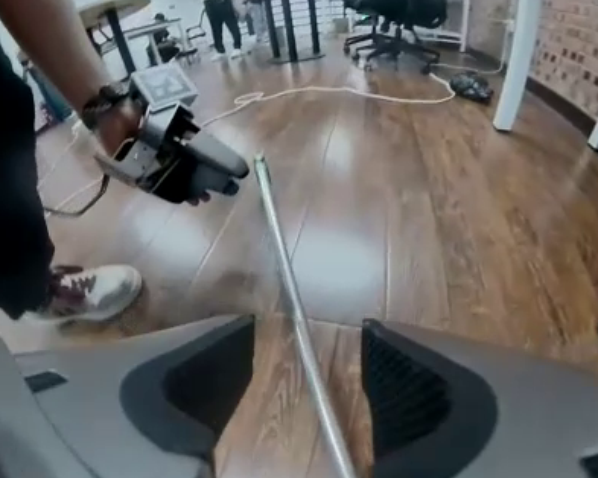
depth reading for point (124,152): 211 mm
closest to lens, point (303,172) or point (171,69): point (171,69)
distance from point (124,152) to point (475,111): 1100 mm
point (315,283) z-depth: 375 mm
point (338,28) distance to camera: 3294 mm
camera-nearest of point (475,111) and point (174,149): point (174,149)
